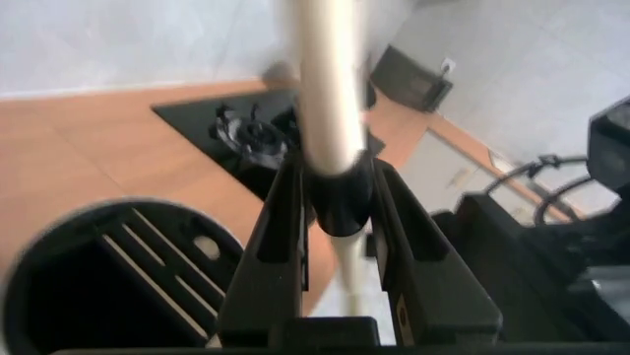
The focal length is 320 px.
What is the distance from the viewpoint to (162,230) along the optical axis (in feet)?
0.752

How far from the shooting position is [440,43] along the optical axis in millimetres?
1818

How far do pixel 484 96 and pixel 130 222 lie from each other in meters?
2.019

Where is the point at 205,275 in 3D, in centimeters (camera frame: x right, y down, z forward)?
(-7.4, 6.3, 21.7)

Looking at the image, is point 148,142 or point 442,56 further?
point 442,56

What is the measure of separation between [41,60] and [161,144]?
0.206m

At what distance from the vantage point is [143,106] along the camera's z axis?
623 millimetres

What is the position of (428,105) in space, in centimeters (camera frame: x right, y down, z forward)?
(60.8, -41.1, 170.5)

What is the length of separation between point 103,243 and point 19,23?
0.441 meters

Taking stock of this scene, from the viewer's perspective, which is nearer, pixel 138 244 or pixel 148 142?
pixel 138 244

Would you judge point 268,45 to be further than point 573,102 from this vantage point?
No

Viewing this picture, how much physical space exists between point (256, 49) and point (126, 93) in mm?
373

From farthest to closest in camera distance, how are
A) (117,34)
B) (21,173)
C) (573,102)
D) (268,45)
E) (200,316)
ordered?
(573,102) → (268,45) → (117,34) → (21,173) → (200,316)

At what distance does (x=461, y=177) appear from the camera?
5.566 feet

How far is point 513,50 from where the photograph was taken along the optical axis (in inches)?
67.13

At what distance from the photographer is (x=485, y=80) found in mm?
1801

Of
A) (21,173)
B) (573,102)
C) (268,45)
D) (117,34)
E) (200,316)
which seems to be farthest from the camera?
(573,102)

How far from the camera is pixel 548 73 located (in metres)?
1.678

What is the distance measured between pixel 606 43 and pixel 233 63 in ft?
5.977

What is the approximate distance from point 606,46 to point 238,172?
76.42 inches

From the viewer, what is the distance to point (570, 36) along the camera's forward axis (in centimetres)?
159.3

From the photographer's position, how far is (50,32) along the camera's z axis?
0.472m

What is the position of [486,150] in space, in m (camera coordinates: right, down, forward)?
(1.004, -0.186, 1.862)
